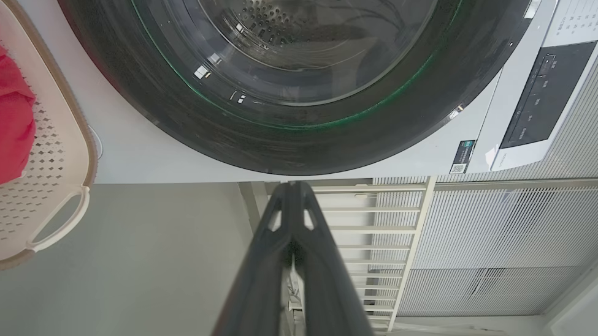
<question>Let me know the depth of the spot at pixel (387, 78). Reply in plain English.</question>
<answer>The depth of the spot at pixel (387, 78) is 36.2 cm.</answer>
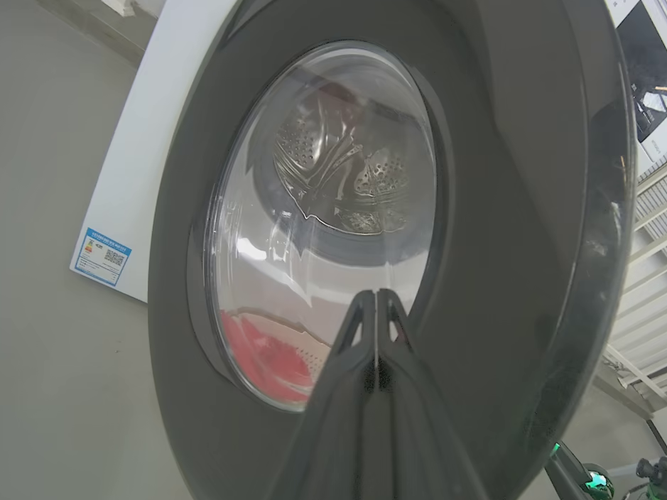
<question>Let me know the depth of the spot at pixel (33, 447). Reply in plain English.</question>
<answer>The depth of the spot at pixel (33, 447) is 44.2 cm.</answer>
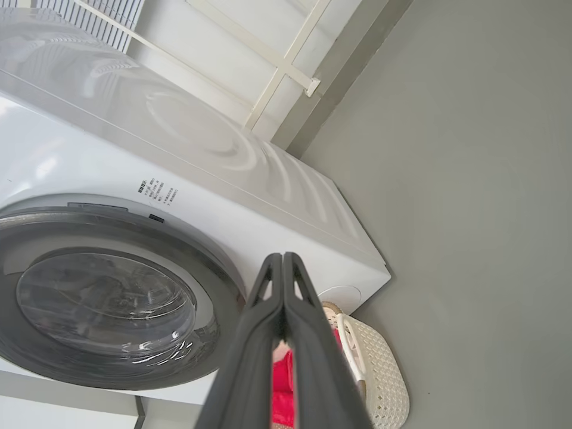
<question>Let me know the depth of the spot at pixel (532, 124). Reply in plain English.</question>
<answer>The depth of the spot at pixel (532, 124) is 49.7 cm.</answer>
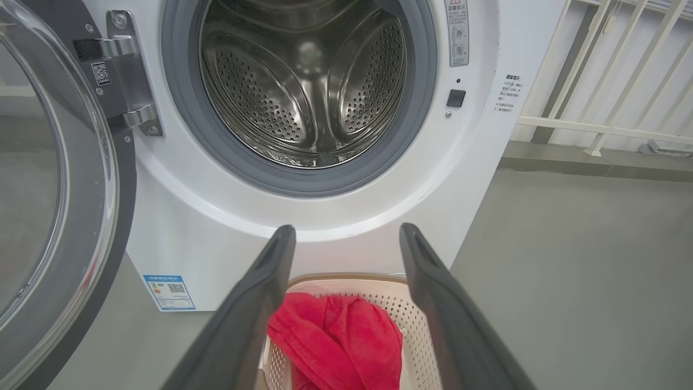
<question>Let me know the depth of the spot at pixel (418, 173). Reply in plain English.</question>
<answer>The depth of the spot at pixel (418, 173) is 40.3 cm.</answer>
